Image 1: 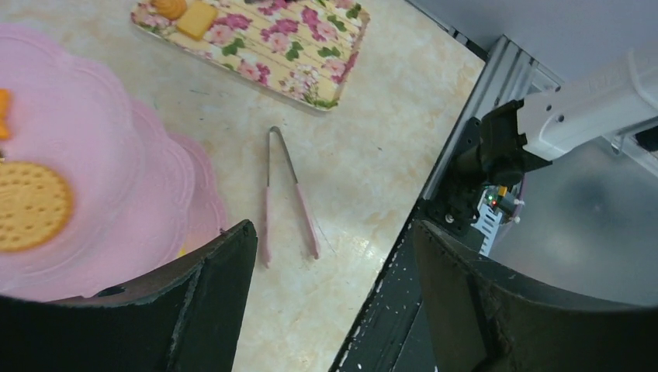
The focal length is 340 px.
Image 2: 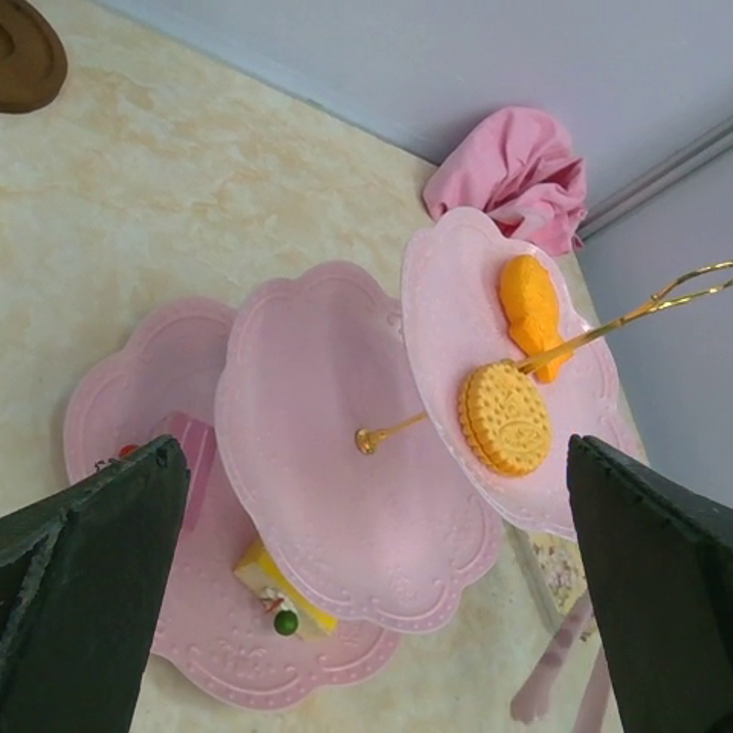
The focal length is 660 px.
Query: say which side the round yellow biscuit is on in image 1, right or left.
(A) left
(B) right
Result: A
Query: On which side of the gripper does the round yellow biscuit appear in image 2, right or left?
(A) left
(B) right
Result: B
